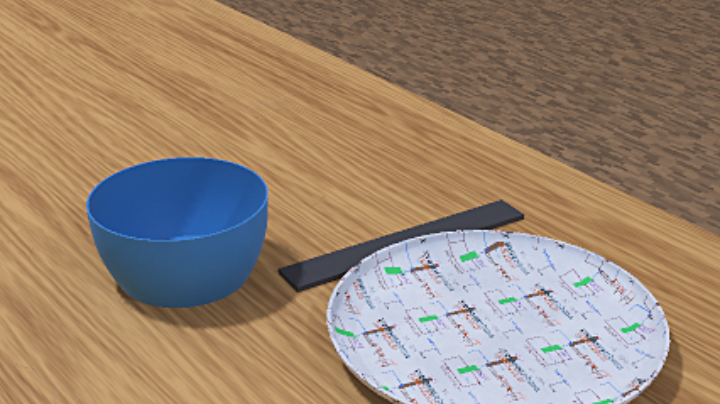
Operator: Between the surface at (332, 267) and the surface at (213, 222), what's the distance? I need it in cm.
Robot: 9.4 cm
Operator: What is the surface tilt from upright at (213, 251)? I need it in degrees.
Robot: 4 degrees
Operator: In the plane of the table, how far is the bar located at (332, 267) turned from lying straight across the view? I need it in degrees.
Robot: 31 degrees
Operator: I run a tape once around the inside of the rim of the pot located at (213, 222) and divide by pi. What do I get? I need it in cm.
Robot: 11.0 cm
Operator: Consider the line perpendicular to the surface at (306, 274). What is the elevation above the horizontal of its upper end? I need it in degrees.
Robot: 88 degrees
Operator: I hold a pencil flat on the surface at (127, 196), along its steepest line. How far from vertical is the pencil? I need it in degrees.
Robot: 8 degrees
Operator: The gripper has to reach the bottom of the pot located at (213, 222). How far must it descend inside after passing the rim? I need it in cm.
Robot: 5.3 cm
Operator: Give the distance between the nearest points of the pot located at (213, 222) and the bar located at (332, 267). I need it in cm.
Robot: 1.5 cm
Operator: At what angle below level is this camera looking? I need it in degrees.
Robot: 28 degrees
